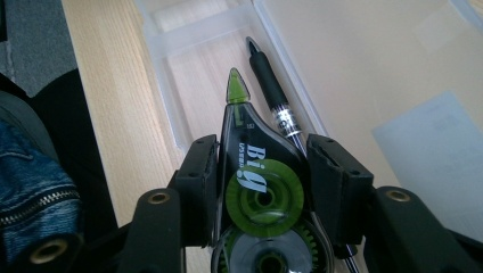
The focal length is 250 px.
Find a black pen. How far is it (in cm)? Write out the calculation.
Location: (277, 101)
Opposite edges: (266, 101), (283, 93)
Size in pixels = sqrt((283 - 266)^2 + (101 - 93)^2) = 19 px
Actual size: about 1.1 cm
Depth = focal length * actual size / size in pixels = 250 * 1.1 / 19 = 14.5 cm
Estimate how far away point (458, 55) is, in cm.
15.3
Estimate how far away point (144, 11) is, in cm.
18.2
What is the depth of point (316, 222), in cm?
8.5
